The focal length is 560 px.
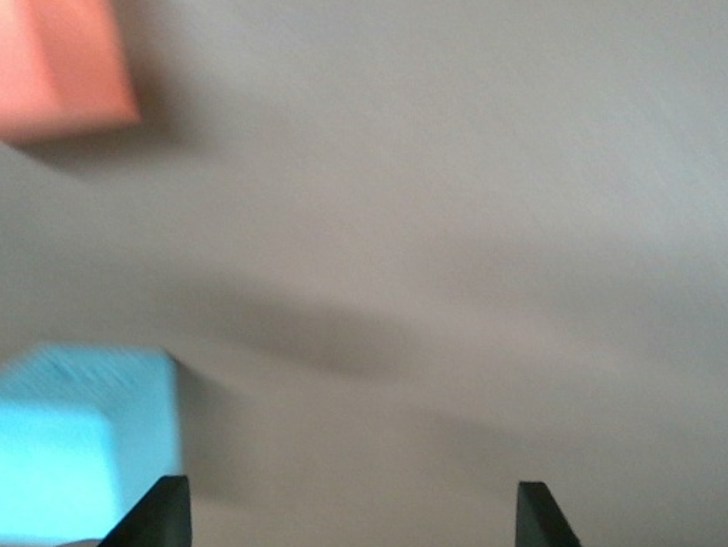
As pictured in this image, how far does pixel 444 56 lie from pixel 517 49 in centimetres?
2.9

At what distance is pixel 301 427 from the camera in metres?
0.266

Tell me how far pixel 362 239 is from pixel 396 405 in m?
0.081

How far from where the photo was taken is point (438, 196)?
0.237 meters

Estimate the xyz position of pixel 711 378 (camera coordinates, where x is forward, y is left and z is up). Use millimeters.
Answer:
(247, -162, -49)

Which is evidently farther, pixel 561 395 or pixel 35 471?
pixel 561 395

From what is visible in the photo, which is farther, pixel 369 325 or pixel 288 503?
pixel 288 503

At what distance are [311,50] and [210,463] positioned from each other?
0.647 feet

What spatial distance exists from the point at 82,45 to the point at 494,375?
0.696 feet

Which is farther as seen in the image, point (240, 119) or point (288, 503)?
point (288, 503)

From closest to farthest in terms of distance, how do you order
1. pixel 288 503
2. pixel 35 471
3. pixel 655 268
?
pixel 35 471
pixel 655 268
pixel 288 503

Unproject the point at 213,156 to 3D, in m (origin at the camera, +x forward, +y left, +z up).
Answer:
(0.239, 0.063, 0.049)

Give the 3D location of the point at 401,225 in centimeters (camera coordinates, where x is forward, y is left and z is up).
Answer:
(24.1, -1.6, 2.0)

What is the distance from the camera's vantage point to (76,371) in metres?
0.237

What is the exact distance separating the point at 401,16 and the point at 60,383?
7.87 inches

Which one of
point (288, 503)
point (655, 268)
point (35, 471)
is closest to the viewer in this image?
point (35, 471)

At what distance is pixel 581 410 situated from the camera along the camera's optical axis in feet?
0.837

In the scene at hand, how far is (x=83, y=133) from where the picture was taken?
0.241 m

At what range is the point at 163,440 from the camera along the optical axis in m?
0.257

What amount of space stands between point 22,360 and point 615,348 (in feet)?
0.913

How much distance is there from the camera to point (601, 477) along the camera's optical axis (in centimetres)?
26.3

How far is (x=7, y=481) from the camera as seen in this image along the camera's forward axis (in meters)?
0.215

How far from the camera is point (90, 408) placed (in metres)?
0.208
